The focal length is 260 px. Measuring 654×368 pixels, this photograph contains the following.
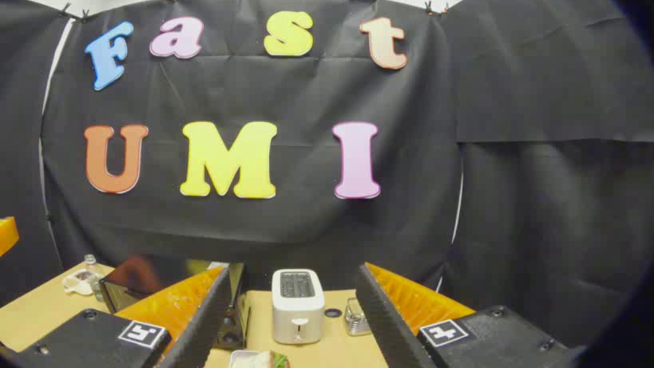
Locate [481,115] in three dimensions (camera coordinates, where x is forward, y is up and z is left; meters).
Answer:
(0.788, 0.267, -0.580)

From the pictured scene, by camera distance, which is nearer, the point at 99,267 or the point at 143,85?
the point at 99,267

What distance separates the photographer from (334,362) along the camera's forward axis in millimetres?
455

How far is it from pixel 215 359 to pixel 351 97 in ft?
3.31

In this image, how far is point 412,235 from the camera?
0.95m

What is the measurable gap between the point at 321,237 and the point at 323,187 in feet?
0.68

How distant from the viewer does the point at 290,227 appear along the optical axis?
889 mm

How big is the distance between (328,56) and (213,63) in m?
0.45

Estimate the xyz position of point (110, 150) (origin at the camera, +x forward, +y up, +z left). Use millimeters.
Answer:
(718, 137, 817)

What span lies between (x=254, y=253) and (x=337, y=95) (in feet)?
2.36

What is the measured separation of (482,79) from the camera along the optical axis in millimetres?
758

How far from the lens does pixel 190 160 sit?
81.8 centimetres

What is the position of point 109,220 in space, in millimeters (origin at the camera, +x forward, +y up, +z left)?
(711, -178, 816)

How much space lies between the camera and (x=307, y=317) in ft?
1.64

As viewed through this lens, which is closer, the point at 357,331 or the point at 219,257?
the point at 357,331

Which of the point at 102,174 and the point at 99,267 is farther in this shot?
the point at 102,174

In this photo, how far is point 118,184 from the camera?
740mm

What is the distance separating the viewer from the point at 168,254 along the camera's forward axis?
80.6 centimetres

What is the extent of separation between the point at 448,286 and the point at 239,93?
46.87 inches

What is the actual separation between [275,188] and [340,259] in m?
0.38

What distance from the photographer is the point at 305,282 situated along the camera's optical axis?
0.60 meters
